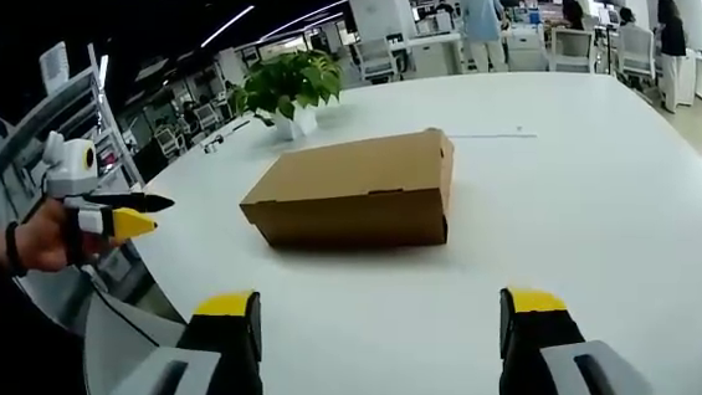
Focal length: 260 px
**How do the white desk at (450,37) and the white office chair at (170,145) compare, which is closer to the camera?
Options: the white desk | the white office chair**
the white desk

